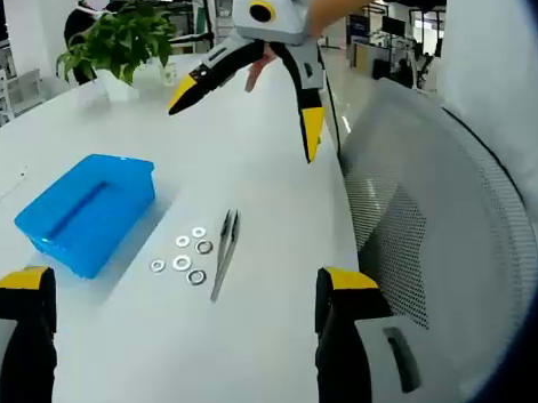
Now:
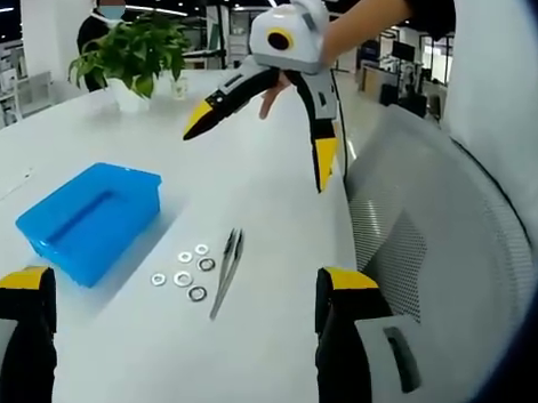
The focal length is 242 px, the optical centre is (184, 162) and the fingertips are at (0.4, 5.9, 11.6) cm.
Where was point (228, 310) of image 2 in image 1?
[228, 292]
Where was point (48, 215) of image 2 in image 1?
[46, 210]
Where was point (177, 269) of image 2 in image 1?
[175, 254]
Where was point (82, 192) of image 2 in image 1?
[78, 184]
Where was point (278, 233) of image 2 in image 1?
[274, 211]
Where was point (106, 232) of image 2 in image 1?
[103, 221]
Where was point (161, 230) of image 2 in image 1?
[157, 216]
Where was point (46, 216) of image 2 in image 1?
[43, 211]
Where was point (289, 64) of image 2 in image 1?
[273, 36]
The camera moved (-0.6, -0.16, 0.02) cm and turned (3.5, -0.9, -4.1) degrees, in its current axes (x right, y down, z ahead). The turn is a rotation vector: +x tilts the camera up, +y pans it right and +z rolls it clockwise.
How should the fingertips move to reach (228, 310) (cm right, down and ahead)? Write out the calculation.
Same point in image 1: (228, 292)
Lens distortion: too large to triangulate
Depth by eye ≈ 19.1 cm
Right of the camera ≈ 4.1 cm
Down from the camera ≈ 13.7 cm
Offset = (right, down, depth) - fingertips = (4.1, 13.7, 19.1) - (0.4, 5.9, 11.6) = (3.7, 7.8, 7.5) cm
Would closing now pinch that exact spot? no
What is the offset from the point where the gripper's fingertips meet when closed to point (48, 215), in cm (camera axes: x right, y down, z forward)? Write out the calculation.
Same point in image 1: (46, 210)
Lens distortion: too large to triangulate
Depth by eye ≈ 27.9 cm
Right of the camera ≈ -18.1 cm
Down from the camera ≈ 7.0 cm
Offset = (right, down, depth) - fingertips = (-18.1, 7.0, 27.9) - (0.4, 5.9, 11.6) = (-18.5, 1.1, 16.3) cm
Would closing now pinch that exact spot? no
